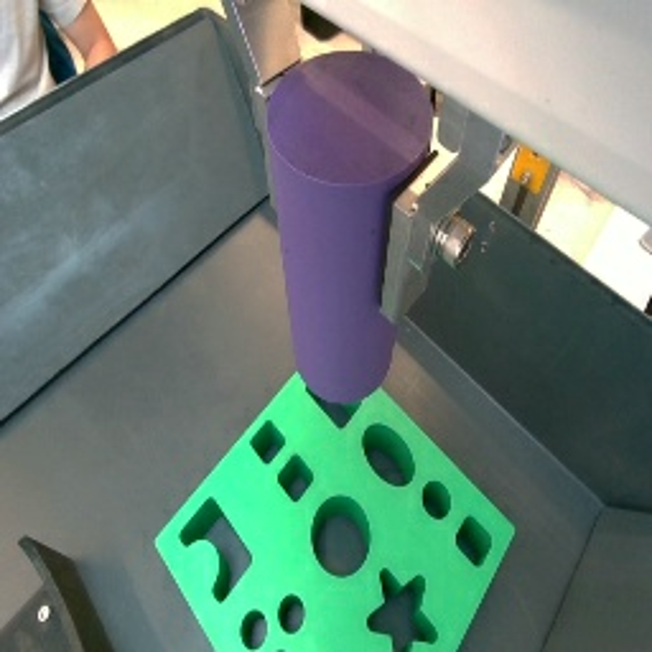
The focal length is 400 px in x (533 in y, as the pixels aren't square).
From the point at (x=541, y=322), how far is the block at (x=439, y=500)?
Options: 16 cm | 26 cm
16 cm
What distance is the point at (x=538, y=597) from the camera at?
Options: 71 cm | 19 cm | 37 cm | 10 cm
37 cm
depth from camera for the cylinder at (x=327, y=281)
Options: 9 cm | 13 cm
13 cm
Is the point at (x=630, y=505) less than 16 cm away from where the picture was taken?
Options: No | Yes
No
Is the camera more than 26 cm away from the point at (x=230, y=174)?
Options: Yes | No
Yes
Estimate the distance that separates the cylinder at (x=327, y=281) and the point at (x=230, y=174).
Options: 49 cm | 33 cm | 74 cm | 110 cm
49 cm
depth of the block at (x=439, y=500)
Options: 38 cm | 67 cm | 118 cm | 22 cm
38 cm
